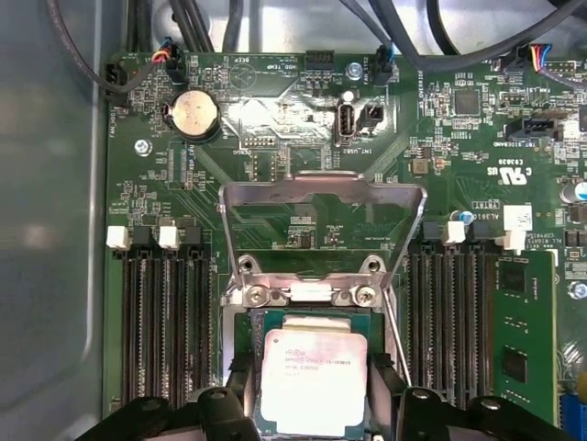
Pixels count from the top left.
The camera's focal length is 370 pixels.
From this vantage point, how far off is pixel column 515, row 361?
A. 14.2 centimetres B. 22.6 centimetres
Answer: A
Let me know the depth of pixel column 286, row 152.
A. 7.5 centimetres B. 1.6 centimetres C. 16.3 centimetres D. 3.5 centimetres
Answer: C
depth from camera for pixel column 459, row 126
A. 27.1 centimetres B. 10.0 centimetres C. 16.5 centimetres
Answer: C
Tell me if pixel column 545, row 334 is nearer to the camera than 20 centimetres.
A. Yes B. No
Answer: A
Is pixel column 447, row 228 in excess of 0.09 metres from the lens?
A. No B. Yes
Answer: B
